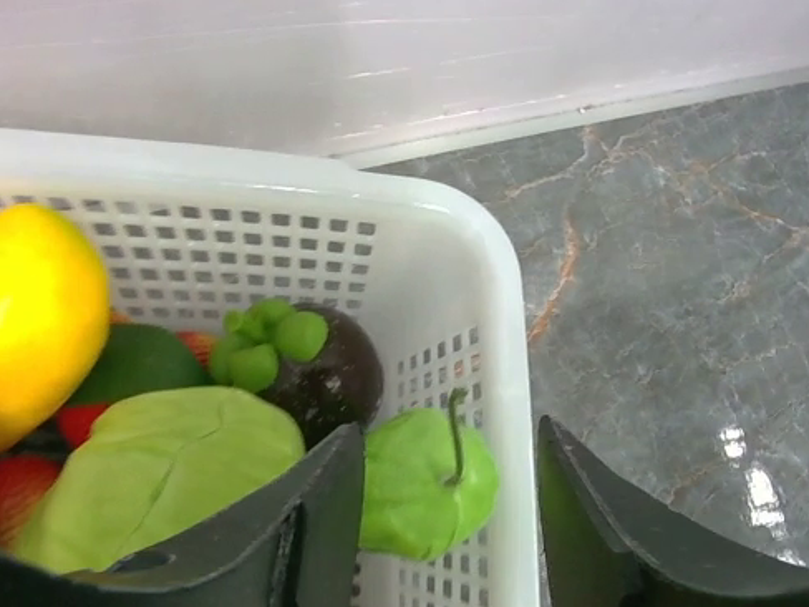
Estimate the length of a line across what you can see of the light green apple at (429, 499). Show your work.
Real size: about 4.4 cm
Endpoints: (425, 561), (436, 409)
Apparent size = sqrt((436 - 425)^2 + (561 - 409)^2) = 152 px
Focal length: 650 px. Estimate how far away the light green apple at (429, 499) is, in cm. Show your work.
Distance = focal length * real size / apparent size = 650 * 4.4 / 152 = 18.8 cm
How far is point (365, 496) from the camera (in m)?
0.186
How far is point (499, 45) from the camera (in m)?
0.308
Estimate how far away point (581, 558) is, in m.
0.095
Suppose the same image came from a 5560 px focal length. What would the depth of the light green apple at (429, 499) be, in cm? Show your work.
Distance = focal length * real size / apparent size = 5560 * 4.4 / 152 = 160.9 cm
